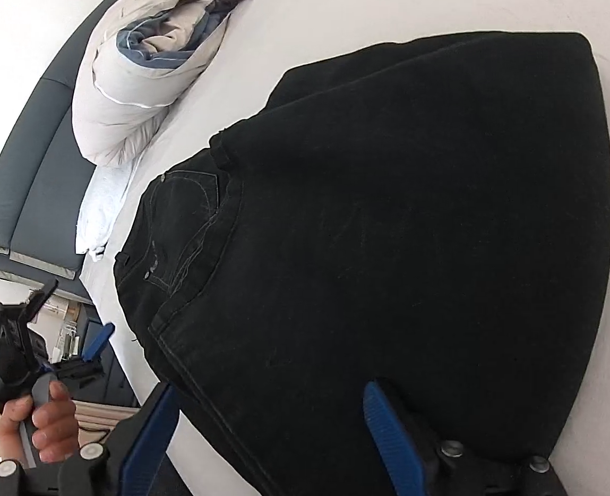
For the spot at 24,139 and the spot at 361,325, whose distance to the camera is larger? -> The spot at 24,139
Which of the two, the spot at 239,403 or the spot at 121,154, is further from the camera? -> The spot at 121,154
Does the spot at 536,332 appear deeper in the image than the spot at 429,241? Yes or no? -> No
